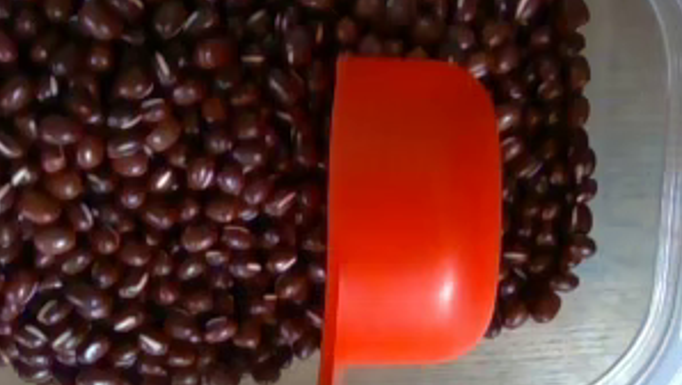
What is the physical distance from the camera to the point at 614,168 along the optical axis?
0.655ft

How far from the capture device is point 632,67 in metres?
0.19

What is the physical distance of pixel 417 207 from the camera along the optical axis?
0.12 meters

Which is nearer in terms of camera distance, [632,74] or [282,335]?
[282,335]

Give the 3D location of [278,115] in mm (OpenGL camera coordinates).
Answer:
(-12, 15, -145)

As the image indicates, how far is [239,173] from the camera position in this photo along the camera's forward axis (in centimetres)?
14.8

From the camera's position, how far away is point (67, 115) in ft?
0.46

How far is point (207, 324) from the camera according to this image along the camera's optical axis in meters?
0.16

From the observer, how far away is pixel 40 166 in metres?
0.14

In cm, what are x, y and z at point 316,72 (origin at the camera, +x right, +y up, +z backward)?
(-0.5, 2.3, -14.5)

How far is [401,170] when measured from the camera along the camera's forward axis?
11.7 centimetres

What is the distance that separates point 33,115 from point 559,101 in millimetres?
107

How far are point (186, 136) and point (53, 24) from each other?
3.1 cm

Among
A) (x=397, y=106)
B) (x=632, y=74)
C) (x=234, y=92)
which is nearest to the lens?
(x=397, y=106)

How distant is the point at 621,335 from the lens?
21.7 cm

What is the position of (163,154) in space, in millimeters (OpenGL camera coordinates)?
(-35, 7, -147)

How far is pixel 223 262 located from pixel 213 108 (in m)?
0.03

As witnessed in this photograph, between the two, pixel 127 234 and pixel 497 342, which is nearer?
pixel 127 234

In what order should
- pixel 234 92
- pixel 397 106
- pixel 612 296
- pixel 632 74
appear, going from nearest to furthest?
pixel 397 106 → pixel 234 92 → pixel 632 74 → pixel 612 296

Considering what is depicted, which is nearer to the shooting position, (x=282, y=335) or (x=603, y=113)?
(x=282, y=335)

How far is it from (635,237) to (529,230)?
0.06 meters

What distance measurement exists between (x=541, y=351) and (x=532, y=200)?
74 mm

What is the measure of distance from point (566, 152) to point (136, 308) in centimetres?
9.8
